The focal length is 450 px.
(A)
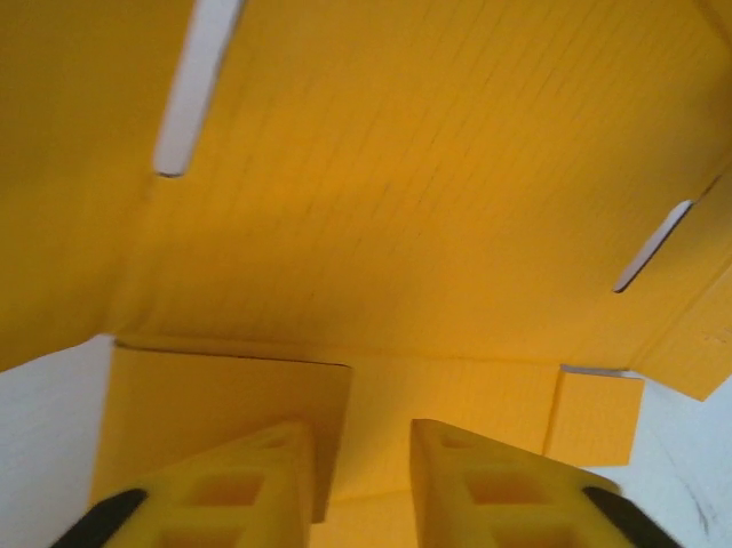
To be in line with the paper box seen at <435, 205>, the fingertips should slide 1.4 cm right.
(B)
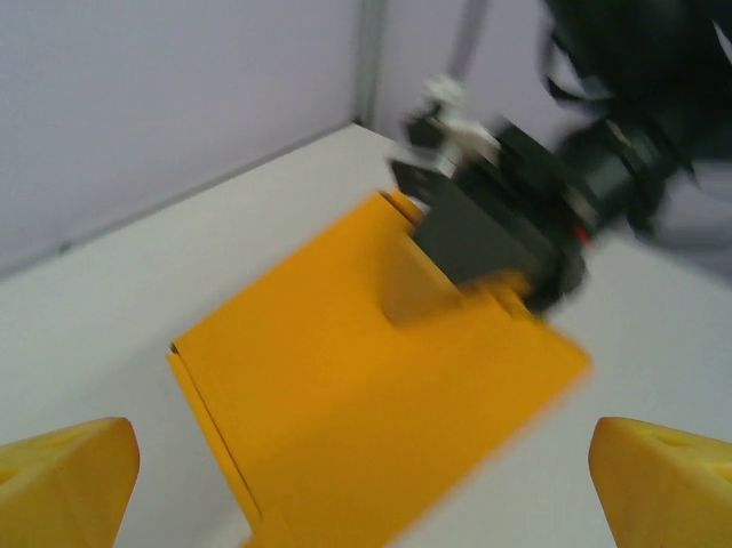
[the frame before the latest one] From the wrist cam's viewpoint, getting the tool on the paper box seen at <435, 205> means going up.
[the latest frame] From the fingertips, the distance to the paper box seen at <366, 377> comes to 10.1 cm.
